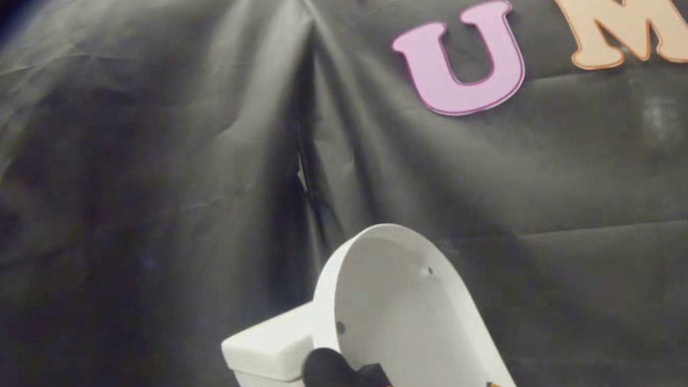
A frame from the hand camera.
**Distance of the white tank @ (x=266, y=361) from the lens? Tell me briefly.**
26.0 centimeters.

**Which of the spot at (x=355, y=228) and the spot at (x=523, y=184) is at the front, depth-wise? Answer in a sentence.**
The spot at (x=523, y=184) is nearer.

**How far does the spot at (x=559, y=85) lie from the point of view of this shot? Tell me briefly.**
60.0 centimeters.

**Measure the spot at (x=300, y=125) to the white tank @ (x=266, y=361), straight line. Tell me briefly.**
Close to 70.0 centimeters.

